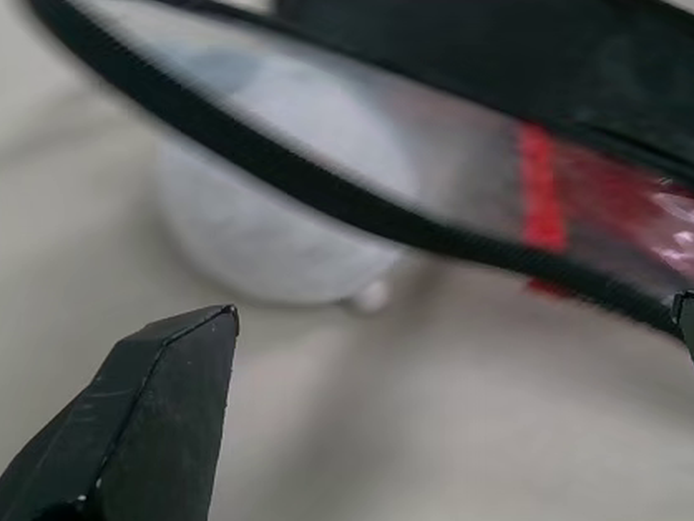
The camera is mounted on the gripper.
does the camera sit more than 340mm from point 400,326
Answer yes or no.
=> no
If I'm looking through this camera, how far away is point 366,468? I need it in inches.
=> 7.2
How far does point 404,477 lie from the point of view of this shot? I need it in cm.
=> 18.2
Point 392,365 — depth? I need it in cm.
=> 20.1
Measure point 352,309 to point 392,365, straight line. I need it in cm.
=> 2.3
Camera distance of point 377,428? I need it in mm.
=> 190
